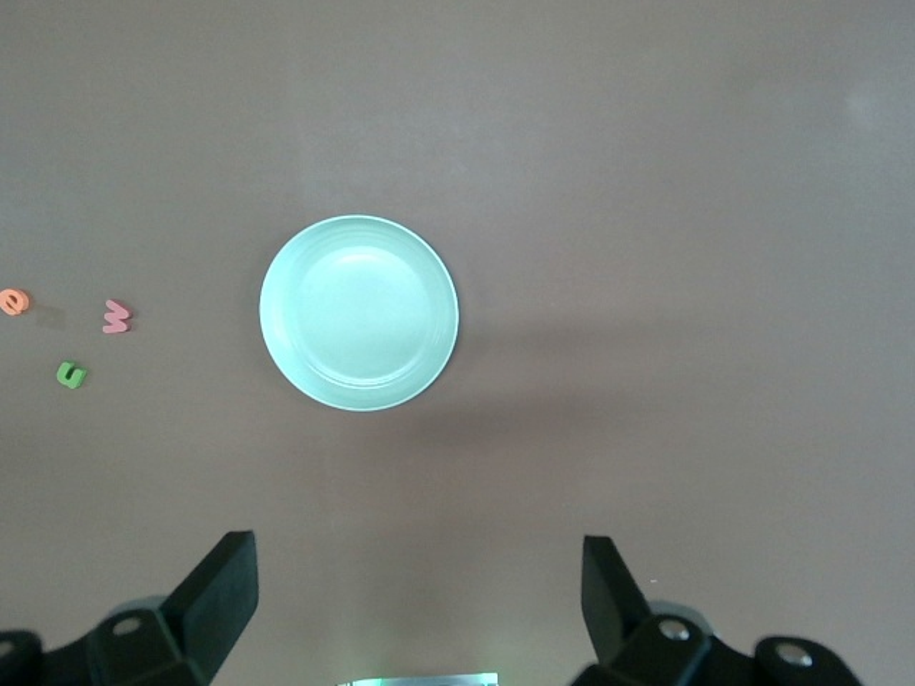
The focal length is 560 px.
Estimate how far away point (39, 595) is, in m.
0.646
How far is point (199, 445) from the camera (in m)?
0.609
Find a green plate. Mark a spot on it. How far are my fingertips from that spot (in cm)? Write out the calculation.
Where the fingertips would meet: pixel (424, 546), depth ≈ 16.4 cm
Green plate: pixel (359, 312), depth ≈ 57.3 cm
Forward = object depth - fingertip depth = 57.3 - 16.4 = 40.9 cm
Right of the fingertips ≈ -9.4 cm
Down from the fingertips ≈ -9.4 cm
Straight-line distance = √(forward² + right² + down²) = √(40.9² + (-9.4)² + (-9.4)²) = 43.0 cm
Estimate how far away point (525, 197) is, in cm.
55.5
